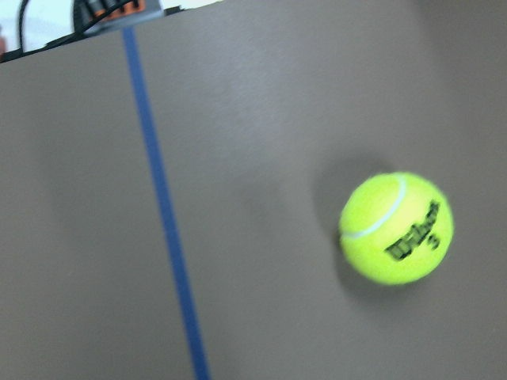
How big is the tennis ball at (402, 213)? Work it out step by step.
Real span ≈ 7.2 cm
Endpoints: (370, 279), (421, 177)
Span in the image = √((421 - 370)² + (279 - 177)²) = 114 px
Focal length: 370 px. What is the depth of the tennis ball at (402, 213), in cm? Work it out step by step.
Distance = focal length × real span / span in the image = 370 × 7.2 / 114 = 23.4 cm
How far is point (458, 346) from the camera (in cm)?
26.4
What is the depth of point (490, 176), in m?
0.285
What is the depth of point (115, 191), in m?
0.281
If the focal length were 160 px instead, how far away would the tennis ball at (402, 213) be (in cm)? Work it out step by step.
Distance = focal length × real span / span in the image = 160 × 7.2 / 114 = 10.1 cm
